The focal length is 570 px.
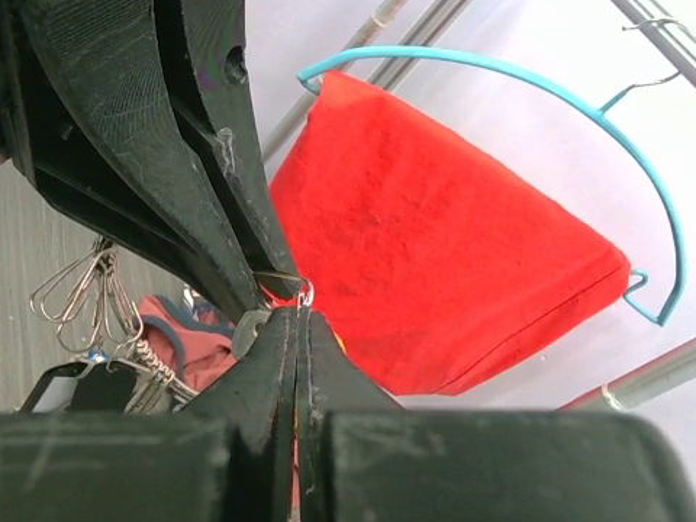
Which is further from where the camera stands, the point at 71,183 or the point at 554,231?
the point at 554,231

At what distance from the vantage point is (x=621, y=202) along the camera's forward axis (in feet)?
2.137

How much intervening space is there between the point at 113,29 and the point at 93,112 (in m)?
0.016

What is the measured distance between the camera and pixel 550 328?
0.559m

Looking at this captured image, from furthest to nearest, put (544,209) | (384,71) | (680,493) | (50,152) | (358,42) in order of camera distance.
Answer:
(384,71) → (358,42) → (544,209) → (50,152) → (680,493)

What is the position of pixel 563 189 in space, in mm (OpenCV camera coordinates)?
(257, -86, 700)

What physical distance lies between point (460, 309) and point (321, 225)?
154 mm

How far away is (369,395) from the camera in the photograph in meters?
0.088

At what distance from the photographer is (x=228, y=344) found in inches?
24.02

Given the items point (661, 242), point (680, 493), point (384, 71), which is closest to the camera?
point (680, 493)

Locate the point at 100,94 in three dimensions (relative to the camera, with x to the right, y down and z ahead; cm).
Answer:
(-4.4, -3.0, 9.8)

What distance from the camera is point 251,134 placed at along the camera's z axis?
0.141 meters

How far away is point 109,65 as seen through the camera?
0.313ft

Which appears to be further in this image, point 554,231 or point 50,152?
point 554,231

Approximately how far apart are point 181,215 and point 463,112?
739 mm

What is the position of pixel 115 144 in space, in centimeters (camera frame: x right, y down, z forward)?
(-4.6, -2.3, 10.8)

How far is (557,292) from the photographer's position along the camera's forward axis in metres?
0.535

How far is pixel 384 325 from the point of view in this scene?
0.559m

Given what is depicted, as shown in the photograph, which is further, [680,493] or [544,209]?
[544,209]

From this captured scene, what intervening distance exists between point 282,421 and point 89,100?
65mm

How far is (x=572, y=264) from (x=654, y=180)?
94 mm

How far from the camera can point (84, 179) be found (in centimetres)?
14.4

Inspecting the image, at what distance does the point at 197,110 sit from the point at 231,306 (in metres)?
0.061
